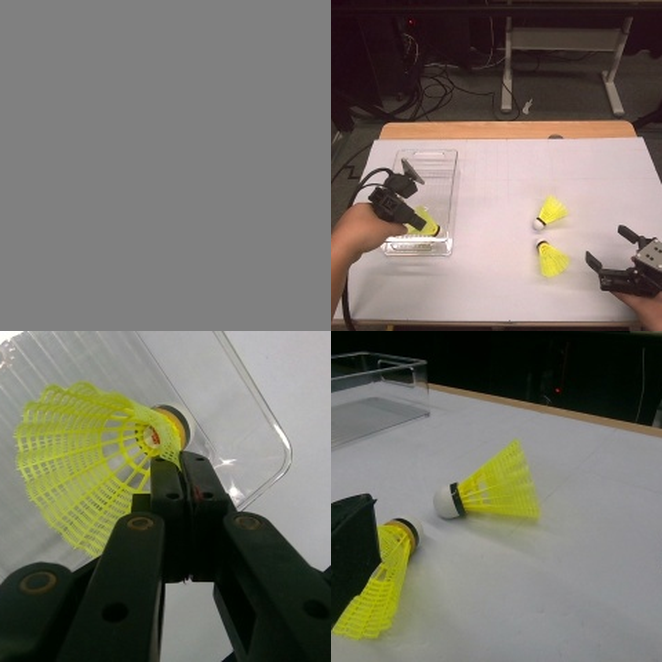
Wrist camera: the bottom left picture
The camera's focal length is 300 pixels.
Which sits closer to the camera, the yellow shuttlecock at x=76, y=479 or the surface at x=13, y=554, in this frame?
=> The yellow shuttlecock at x=76, y=479.
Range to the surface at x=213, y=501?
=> 8.7 cm.
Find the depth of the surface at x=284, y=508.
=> 22.3 cm.
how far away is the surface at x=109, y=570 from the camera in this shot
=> 6.3 cm.
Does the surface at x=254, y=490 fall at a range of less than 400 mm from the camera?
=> Yes.
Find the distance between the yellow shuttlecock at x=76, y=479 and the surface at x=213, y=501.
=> 8.5 cm.
